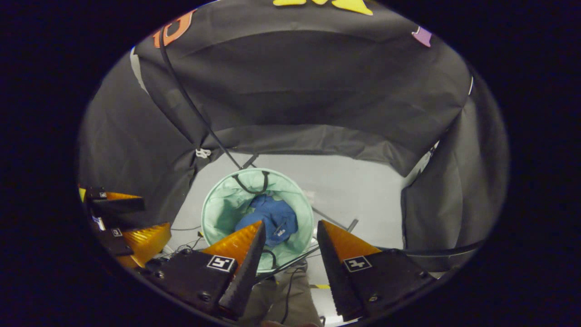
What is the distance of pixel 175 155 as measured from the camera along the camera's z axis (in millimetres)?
746

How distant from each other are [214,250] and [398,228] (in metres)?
1.091

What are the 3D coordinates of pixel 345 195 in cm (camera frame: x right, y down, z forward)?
(34.6, 20.8, 88.1)

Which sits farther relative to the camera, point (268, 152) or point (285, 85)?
point (268, 152)

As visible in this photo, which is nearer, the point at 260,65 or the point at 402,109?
the point at 260,65

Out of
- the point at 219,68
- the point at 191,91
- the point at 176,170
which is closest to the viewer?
the point at 219,68

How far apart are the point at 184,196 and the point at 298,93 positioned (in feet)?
3.819

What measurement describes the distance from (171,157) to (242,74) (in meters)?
0.755

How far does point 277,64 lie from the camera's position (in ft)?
1.390

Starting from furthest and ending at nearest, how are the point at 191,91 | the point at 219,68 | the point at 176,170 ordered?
the point at 176,170
the point at 191,91
the point at 219,68

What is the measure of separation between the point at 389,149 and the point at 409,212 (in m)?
0.544

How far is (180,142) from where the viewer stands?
73.6cm

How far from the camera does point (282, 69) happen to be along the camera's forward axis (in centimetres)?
44.8

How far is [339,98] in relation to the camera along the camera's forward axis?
589 millimetres

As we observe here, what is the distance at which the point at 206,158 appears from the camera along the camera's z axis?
37.06 inches

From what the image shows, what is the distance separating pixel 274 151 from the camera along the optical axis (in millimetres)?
1014

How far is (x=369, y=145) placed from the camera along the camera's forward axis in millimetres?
953

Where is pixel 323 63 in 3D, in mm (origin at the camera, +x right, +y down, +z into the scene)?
(120, -444, 406)

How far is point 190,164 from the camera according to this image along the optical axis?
2.968 feet

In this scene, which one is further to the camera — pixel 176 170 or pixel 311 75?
pixel 176 170

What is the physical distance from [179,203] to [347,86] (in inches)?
55.85

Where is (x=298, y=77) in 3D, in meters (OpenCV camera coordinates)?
(0.028, -0.417, 0.492)

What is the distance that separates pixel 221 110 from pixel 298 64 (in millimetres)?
465
